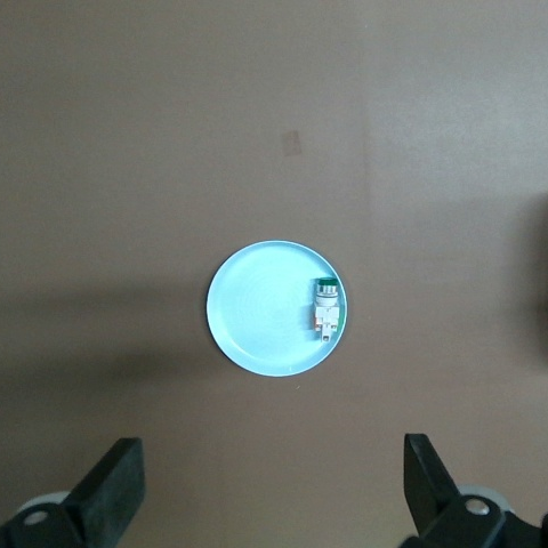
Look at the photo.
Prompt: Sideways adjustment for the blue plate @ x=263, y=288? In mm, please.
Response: 45 millimetres left

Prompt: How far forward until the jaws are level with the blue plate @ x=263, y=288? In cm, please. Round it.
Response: ~43 centimetres

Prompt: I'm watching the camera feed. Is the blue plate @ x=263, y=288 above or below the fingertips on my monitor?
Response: above

